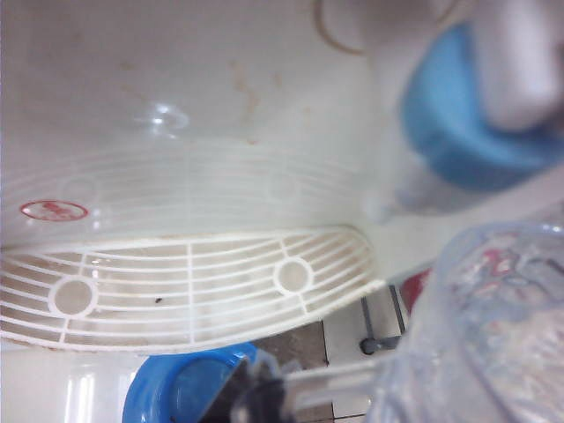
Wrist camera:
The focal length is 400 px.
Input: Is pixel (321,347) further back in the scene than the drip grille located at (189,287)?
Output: yes
